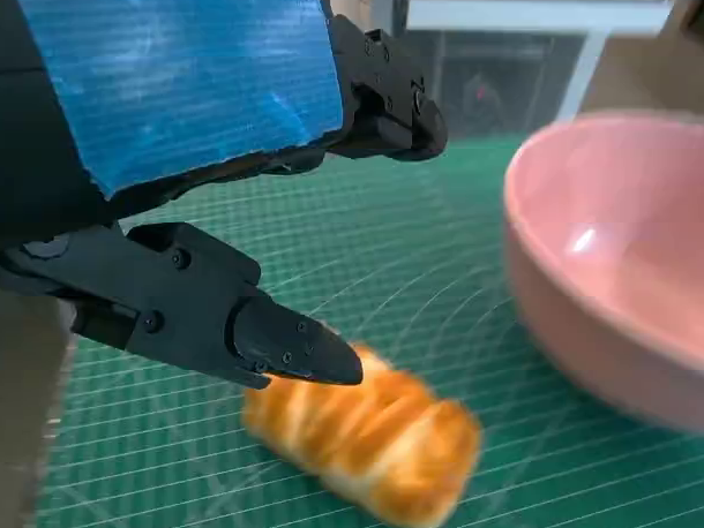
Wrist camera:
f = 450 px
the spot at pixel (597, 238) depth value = 29.1 centimeters
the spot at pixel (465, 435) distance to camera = 19.3 centimeters
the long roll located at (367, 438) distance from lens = 18.3 centimeters
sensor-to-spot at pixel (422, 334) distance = 26.9 centimeters
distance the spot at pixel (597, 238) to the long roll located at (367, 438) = 20.6 centimeters
